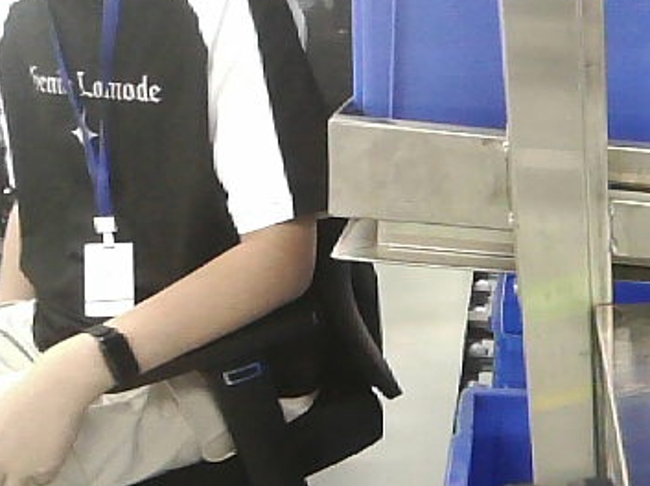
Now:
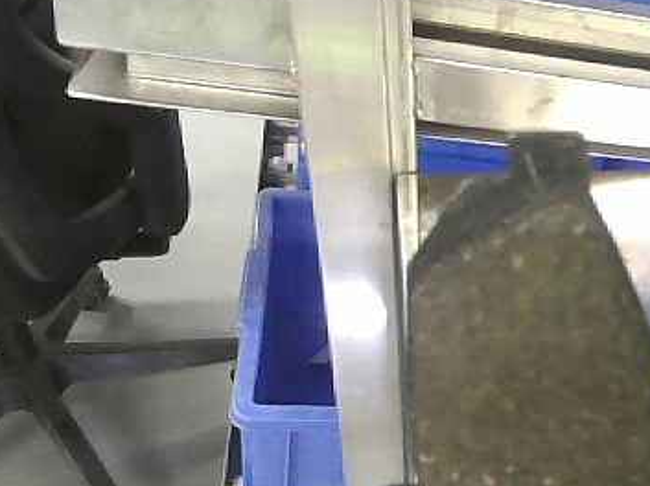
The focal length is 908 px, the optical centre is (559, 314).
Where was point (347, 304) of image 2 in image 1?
[551, 435]
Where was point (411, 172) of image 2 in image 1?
[608, 303]
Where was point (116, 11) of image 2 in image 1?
[375, 186]
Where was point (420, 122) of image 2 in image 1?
[615, 260]
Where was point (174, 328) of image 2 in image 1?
out of view
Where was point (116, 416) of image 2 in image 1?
out of view
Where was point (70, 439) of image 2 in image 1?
out of view
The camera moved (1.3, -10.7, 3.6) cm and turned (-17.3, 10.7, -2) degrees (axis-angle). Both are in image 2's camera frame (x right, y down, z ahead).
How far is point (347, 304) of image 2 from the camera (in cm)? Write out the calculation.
Same point in image 1: (551, 435)
Lens distortion: small
Corrected for the turn = (551, 435) rotated by (17.3, -10.7, 2) degrees = (378, 154)
Disparity in y = 154 − 304 = -150 px
Pixels from centre = 154 − 314 = -160 px
Depth = (focal length × move down − pixels from centre × move ahead) / disparity = (908 × (-10.7) − (-160) × 3.6) / (-150) = (-9715.6 − (-576)) / (-150) = -9139.6 / (-150) = 60.9 cm
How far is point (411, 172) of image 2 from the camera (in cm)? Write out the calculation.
Same point in image 1: (608, 303)
Lens distortion: small
Corrected for the turn = (608, 303) rotated by (17.3, -10.7, 2) degrees = (440, 16)
Disparity in y = 16 − 172 = -156 px
Pixels from centre = 16 − 314 = -298 px
Depth = (focal length × move down − pixels from centre × move ahead) / disparity = (908 × (-10.7) − (-298) × 3.6) / (-156) = (-9715.6 − (-1072.8)) / (-156) = -8642.8 / (-156) = 55.4 cm
